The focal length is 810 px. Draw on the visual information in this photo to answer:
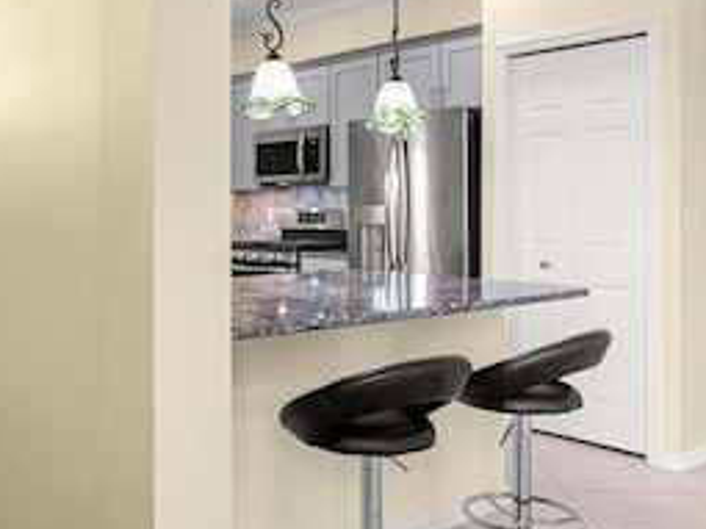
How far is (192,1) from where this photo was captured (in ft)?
5.44

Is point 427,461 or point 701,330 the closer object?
point 427,461

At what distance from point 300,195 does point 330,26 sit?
52.5 inches

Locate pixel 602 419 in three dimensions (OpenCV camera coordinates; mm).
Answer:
(1169, 745, 4430)

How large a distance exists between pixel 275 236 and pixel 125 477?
16.3 ft

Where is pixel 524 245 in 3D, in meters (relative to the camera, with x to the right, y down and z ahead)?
(0.86, -0.12, 4.61)

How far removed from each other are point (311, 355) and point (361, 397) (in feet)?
2.22

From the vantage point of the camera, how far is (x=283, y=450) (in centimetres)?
263

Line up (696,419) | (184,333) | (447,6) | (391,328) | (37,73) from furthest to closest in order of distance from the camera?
(447,6), (696,419), (391,328), (37,73), (184,333)

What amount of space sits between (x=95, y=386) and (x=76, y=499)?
1.12 feet

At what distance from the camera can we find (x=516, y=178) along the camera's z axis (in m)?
4.63

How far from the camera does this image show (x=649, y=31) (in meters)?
4.09

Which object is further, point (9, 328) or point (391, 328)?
point (391, 328)

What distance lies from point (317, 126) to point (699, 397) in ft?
10.1

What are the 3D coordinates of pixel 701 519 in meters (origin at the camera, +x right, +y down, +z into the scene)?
(1.27, 0.95, 3.53)

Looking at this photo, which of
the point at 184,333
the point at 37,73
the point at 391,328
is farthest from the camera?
the point at 391,328

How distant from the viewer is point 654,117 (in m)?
4.12

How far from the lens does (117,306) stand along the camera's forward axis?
175 centimetres

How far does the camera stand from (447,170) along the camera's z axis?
4744 mm

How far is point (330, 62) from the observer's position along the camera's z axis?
6.10m

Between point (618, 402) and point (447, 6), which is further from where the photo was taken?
point (447, 6)

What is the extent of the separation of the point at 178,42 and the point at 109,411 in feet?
2.73

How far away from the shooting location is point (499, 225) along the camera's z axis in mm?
4653
